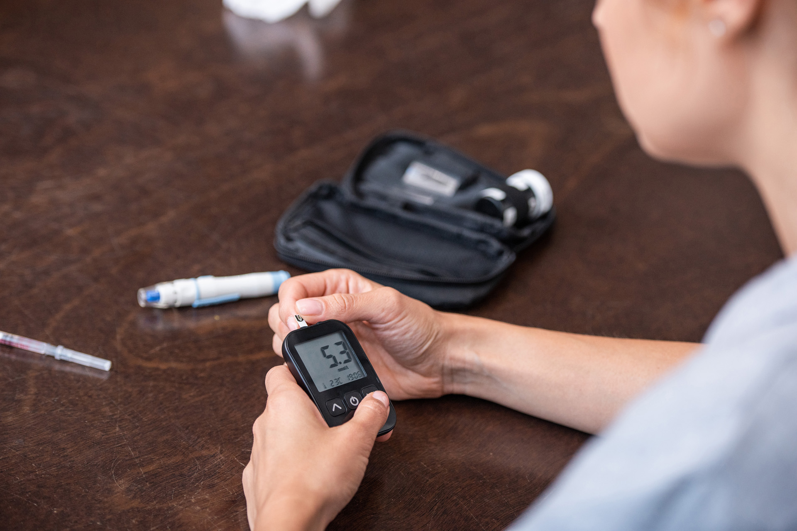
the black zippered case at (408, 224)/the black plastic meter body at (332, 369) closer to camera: The black plastic meter body.
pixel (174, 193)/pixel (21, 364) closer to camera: Pixel (21, 364).
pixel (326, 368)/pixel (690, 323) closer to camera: Pixel (326, 368).
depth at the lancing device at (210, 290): 64.7 centimeters.
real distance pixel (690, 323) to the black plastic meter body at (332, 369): 26.0 centimeters.
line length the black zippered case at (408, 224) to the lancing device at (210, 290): 15.1 centimeters.
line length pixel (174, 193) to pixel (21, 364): 18.9 centimeters.
